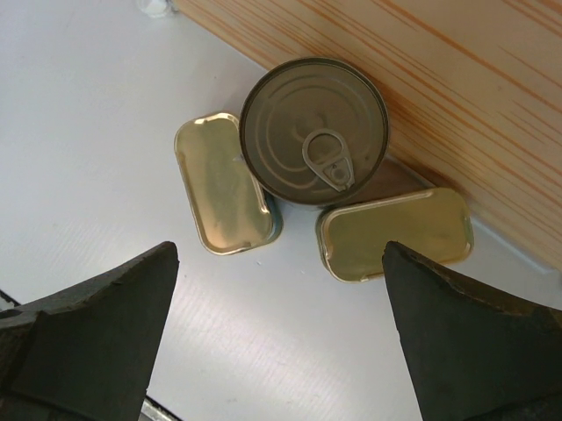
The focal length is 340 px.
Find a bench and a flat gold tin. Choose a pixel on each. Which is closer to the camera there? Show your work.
Bench: pixel (97, 97), depth ≈ 29.3 cm
Flat gold tin: pixel (221, 194), depth ≈ 23.1 cm
Depths: 23.1 < 29.3
Closer to the camera: flat gold tin
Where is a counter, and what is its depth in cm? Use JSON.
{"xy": [457, 79], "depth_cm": 13.6}
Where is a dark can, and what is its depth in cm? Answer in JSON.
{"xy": [314, 132], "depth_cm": 17.2}
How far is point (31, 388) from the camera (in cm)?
6.3
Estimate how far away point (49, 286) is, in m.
0.289
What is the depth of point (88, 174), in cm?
29.0
